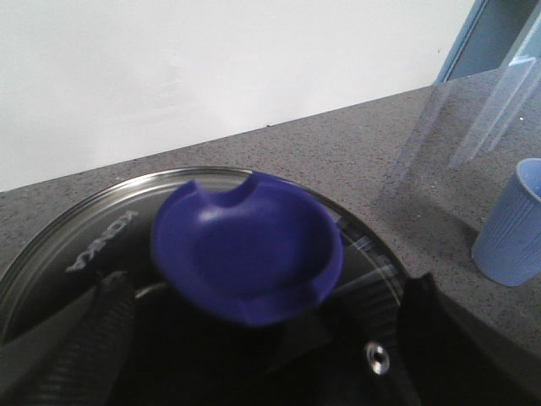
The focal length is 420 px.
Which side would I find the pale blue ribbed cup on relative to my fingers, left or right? Right
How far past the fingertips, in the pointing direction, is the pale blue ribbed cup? 23.3 cm
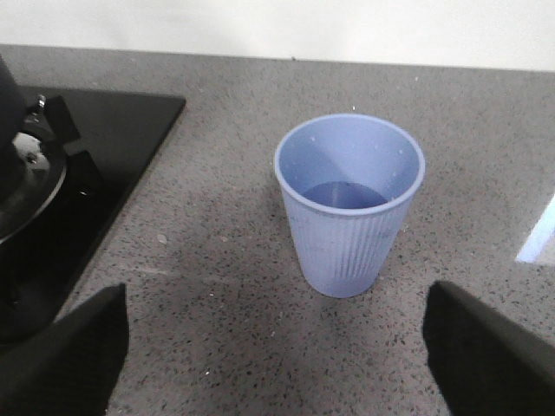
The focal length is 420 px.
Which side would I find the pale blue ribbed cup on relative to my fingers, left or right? Right
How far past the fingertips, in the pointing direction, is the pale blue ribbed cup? 16.4 cm
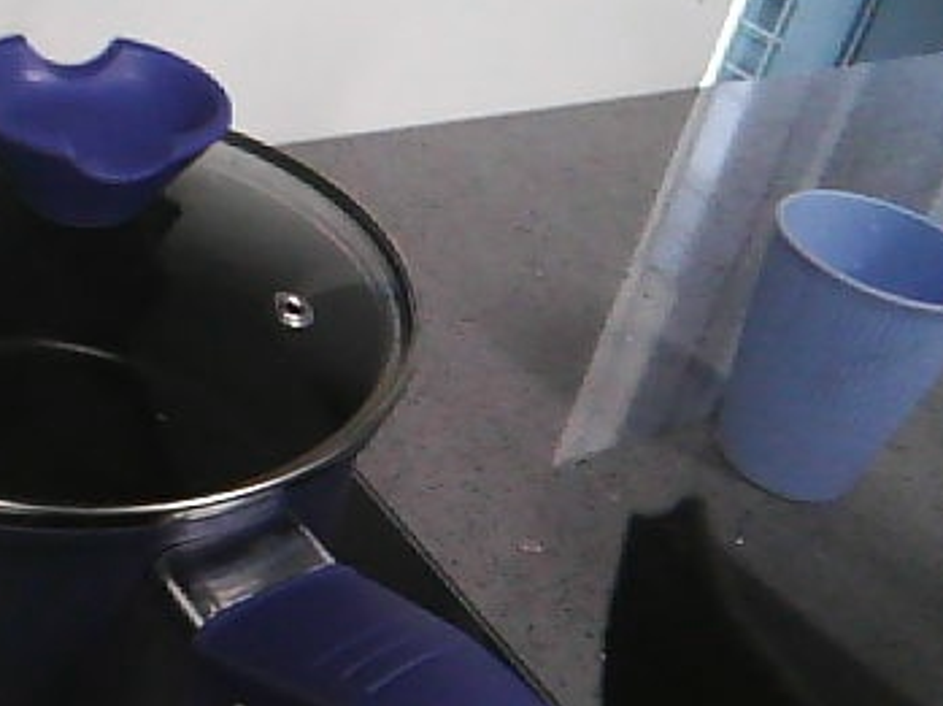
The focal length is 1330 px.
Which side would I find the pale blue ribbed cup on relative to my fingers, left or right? Right
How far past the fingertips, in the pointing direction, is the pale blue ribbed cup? 32.5 cm
